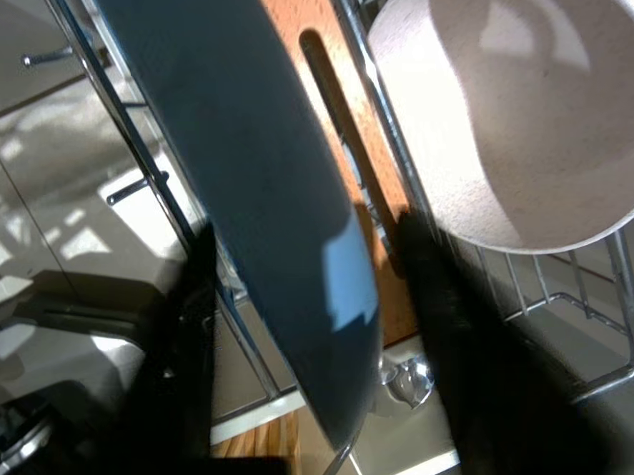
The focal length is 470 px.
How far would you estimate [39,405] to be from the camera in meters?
0.523

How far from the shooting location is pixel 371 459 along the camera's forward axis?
25.0 centimetres

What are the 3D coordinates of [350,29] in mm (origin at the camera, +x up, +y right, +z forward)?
(78, 12, 178)

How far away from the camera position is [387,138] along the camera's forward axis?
19.2 centimetres

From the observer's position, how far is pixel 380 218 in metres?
0.200

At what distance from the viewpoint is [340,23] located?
0.178 metres

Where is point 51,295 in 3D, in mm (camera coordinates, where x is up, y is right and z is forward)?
(-98, -454, 748)

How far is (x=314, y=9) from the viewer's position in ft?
0.580

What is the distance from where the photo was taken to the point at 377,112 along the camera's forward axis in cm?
18.8

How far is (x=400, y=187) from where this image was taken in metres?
0.198

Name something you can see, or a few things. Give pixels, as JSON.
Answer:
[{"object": "bowl", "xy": [532, 105]}]
